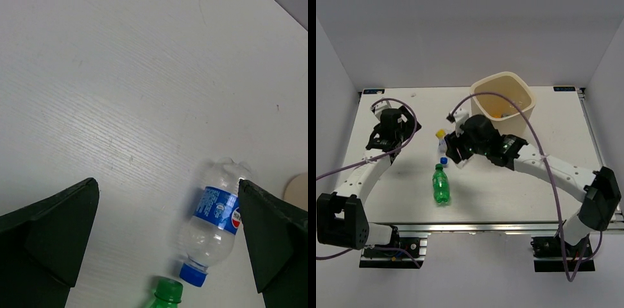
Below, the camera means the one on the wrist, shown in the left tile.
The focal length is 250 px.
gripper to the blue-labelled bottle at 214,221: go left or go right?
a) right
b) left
a)
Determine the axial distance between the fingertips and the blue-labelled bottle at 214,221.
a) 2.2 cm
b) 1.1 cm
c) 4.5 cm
c)
